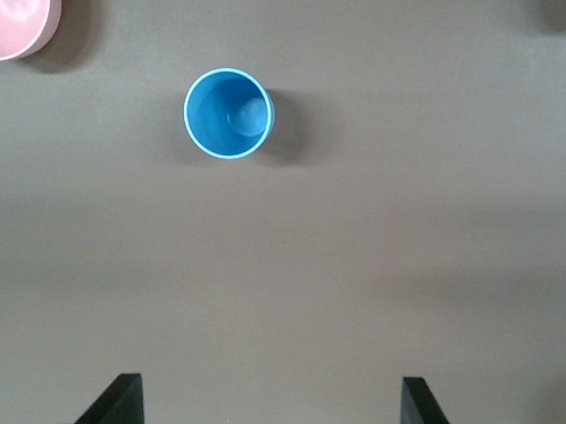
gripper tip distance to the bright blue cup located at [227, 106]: 37.6 cm
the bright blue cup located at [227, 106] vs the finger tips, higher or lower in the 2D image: higher
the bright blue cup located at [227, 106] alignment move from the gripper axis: 7.0 cm to the left / 15.4 cm up
